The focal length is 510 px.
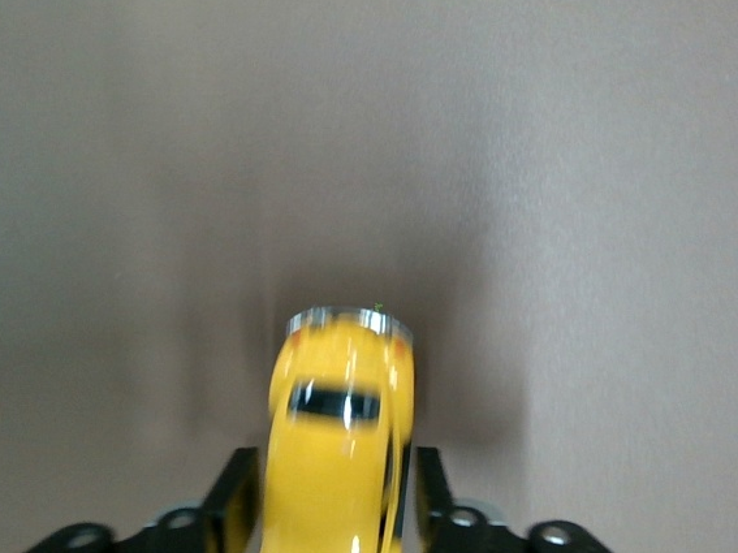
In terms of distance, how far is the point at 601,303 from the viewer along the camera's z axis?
0.162m

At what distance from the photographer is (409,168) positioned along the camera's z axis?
0.544ft

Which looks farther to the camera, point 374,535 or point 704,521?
point 704,521

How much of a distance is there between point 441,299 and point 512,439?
2.06 inches

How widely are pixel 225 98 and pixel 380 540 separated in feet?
0.476

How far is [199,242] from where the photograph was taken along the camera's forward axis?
0.176 m

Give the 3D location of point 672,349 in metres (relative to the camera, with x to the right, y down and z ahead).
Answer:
(0.097, 0.023, 0.160)

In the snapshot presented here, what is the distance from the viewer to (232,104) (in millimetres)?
171

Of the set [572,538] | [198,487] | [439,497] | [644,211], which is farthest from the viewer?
[198,487]

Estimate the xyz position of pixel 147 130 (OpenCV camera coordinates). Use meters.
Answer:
(-0.077, -0.051, 0.175)

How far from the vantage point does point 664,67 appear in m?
0.155

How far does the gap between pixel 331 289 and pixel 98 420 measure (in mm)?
101

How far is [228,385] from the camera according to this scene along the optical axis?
0.583ft

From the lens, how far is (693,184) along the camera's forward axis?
0.513 ft

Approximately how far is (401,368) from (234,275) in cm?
7.1

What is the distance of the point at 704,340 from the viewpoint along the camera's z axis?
0.159m

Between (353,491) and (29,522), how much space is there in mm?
148

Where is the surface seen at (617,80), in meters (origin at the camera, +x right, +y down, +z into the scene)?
(0.077, -0.061, 0.157)

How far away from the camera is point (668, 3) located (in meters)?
0.154

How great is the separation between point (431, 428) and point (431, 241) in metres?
0.064

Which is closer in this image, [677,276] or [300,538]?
[300,538]

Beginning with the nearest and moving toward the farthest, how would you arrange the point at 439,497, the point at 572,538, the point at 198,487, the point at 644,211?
the point at 572,538 < the point at 439,497 < the point at 644,211 < the point at 198,487

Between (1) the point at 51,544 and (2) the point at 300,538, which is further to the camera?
(2) the point at 300,538
